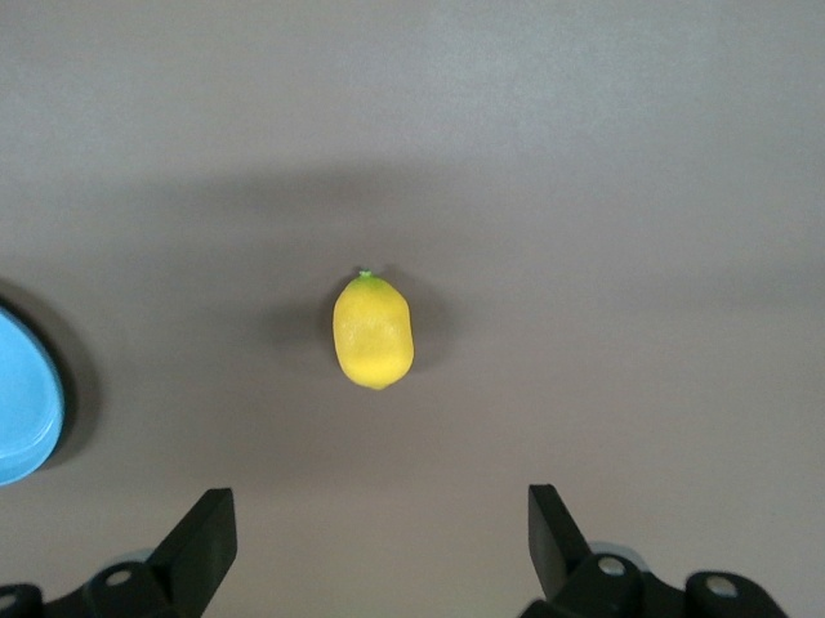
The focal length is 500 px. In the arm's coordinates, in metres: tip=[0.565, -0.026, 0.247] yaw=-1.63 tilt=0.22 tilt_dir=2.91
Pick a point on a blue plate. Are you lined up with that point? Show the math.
Blue plate: pixel (32, 404)
Spot straight below the gripper: (410, 283)
Error right in the picture ≈ -0.330 m
Error up in the picture ≈ -0.106 m
Picture right, in the arm's axes = (cos(yaw), sin(yaw)) = (cos(-1.63), sin(-1.63)) = (-0.059, -0.998)
Picture up, in the arm's axes = (-sin(yaw), cos(yaw)) = (0.998, -0.059)
Move = error right · picture right + error up · picture up = -0.330 · (-0.059, -0.998) + (-0.106) · (0.998, -0.059) = (-0.086, 0.336) m
Goal = tip + move = (0.565, -0.026) + (-0.086, 0.336) = (0.479, 0.310) m
Length of the move = √((-0.086)² + 0.336²) = 0.347 m
Lined up (within 0.02 m)? 0.347 ≥ 0.02, so no
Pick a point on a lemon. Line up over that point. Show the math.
Lemon: pixel (370, 314)
Spot straight below the gripper: (410, 283)
Error right in the picture ≈ -0.027 m
Error up in the picture ≈ -0.011 m
Picture right, in the arm's axes = (cos(yaw), sin(yaw)) = (cos(-1.63), sin(-1.63)) = (-0.059, -0.998)
Picture up, in the arm's axes = (-sin(yaw), cos(yaw)) = (0.998, -0.059)
Move = error right · picture right + error up · picture up = -0.027 · (-0.059, -0.998) + (-0.011) · (0.998, -0.059) = (-0.009, 0.028) m
Goal = tip + move = (0.565, -0.026) + (-0.009, 0.028) = (0.556, 0.002) m
Length of the move = √((-0.009)² + 0.028²) = 0.029 m
Lined up before the move (within 0.02 m)? 0.029 ≥ 0.02, so no
